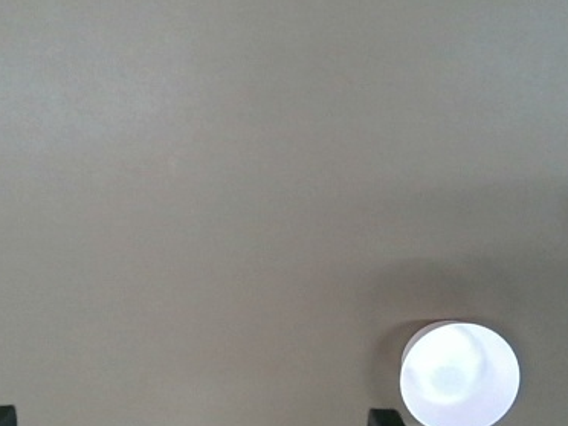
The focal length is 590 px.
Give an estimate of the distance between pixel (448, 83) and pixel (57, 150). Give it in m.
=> 0.409 m
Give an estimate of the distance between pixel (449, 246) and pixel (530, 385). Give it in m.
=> 0.179 m
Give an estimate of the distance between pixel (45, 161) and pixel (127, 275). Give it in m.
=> 0.150 m
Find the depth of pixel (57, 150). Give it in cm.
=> 60.8 cm
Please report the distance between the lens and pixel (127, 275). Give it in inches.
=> 24.7 in
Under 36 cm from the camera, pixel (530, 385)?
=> no
